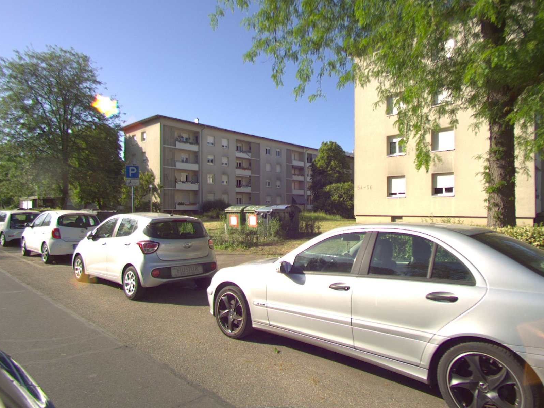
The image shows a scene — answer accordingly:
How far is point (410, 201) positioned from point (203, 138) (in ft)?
114

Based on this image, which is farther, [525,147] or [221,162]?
[221,162]

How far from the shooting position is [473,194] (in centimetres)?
1938

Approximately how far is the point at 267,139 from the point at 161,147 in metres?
19.3

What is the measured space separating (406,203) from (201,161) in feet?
110

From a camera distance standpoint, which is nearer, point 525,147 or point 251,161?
point 525,147

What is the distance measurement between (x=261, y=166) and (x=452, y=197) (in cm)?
4025

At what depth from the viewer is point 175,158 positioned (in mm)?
47773

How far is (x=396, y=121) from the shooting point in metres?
5.37

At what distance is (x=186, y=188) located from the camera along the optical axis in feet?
156

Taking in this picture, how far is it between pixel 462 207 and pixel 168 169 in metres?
36.4

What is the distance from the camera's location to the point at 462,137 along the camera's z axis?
64.9ft

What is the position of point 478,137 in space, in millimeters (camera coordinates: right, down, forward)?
(11961, -3725, 19227)

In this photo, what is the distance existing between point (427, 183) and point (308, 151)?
47.1 metres

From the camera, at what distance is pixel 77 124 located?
3458 centimetres

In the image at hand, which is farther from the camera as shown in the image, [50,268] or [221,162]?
[221,162]

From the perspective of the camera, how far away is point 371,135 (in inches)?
941

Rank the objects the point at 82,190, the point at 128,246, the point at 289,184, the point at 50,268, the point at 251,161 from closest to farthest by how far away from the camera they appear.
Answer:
the point at 128,246
the point at 50,268
the point at 82,190
the point at 251,161
the point at 289,184

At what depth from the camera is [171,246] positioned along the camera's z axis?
5989 mm

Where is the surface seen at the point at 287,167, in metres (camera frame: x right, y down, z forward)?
(2.85, -6.69, 63.14)

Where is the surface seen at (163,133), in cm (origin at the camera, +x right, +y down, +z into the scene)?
(-1429, -911, 4538)

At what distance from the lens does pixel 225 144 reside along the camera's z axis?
52.7 meters

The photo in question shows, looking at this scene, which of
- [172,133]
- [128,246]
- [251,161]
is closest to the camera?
[128,246]
